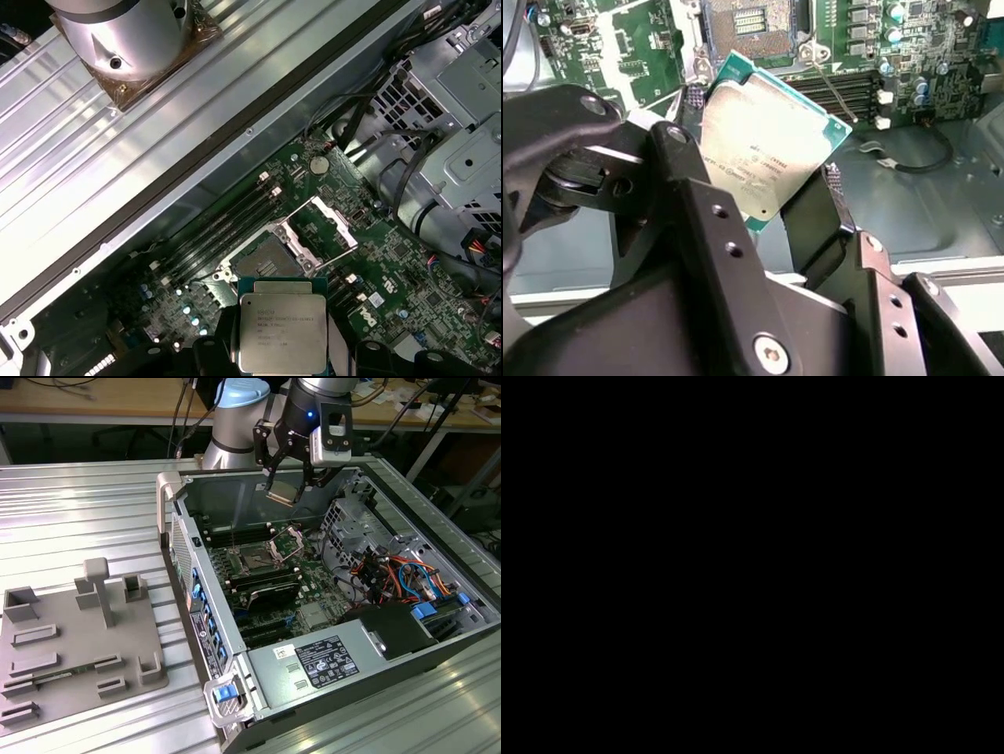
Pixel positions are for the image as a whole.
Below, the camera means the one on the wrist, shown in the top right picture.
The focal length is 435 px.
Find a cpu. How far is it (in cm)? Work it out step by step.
Position in the image: (760, 142)
Endpoints: (703, 112), (804, 181)
Size in the image = √((804 - 703)² + (181 - 112)²) = 122 px
Actual size ≈ 4.3 cm
Distance from the camera = focal length · actual size / size in the image = 435 · 4.3 / 122 = 15.3 cm
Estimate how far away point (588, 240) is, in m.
0.283
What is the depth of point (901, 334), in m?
0.095
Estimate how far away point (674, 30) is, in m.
0.286
